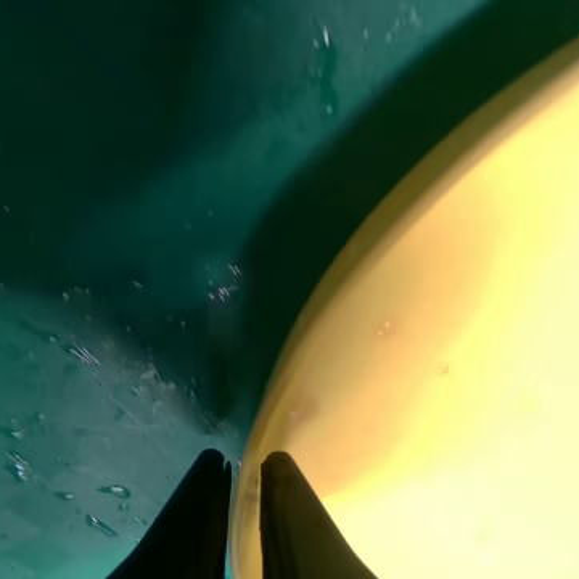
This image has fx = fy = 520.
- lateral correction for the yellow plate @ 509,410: Right.
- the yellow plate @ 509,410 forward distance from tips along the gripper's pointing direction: 0.7 in.
